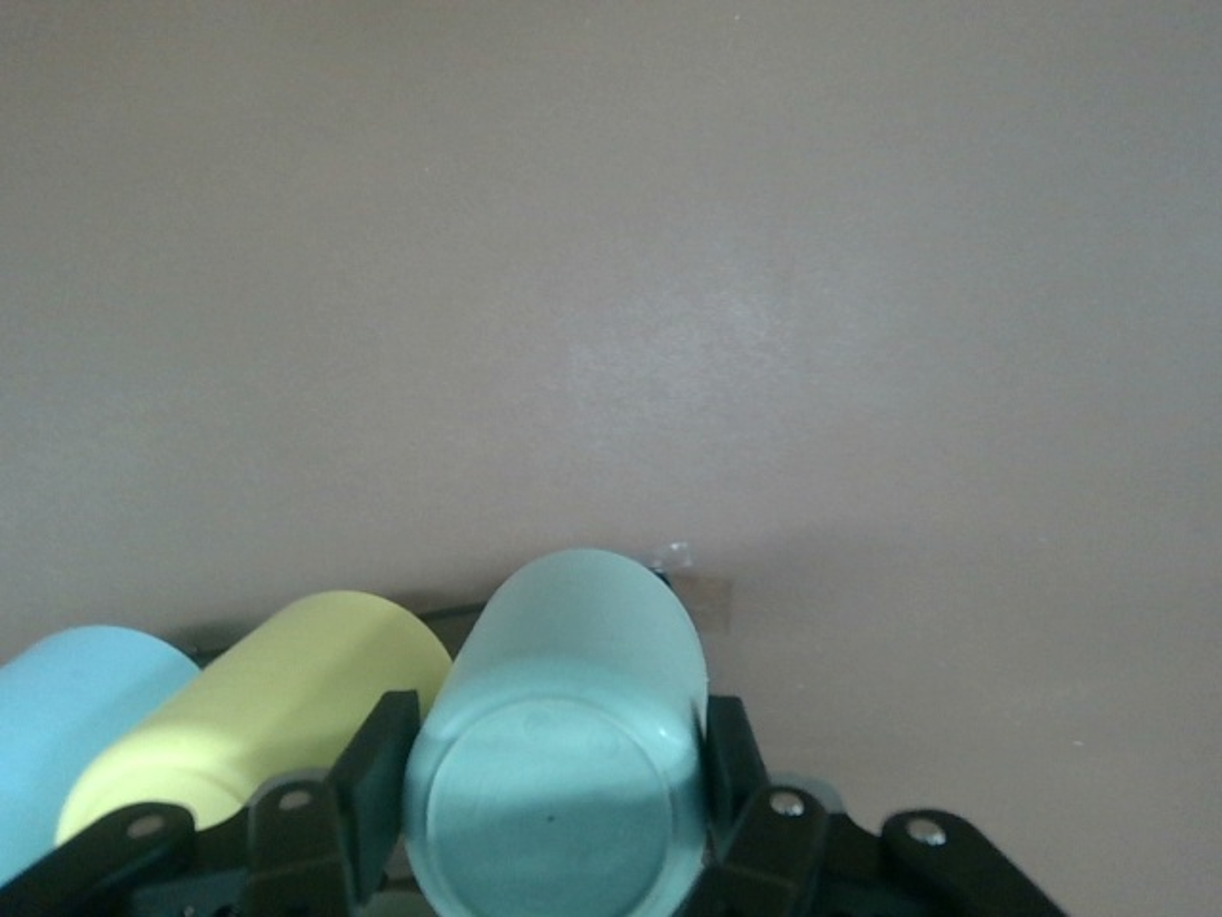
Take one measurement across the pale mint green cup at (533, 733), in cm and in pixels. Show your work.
Actual size: about 5.2 cm
Edge pixels: (421, 733), (705, 733)
Size in the image = 705 - 421 = 284 px
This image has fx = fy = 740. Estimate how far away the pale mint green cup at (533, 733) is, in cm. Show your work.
Depth = focal length * actual size / size in the image = 740 * 5.2 / 284 = 13.5 cm
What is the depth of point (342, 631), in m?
0.210
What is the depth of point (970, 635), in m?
0.312
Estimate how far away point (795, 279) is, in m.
0.312
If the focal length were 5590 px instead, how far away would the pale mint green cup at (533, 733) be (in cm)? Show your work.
Depth = focal length * actual size / size in the image = 5590 * 5.2 / 284 = 102.4 cm
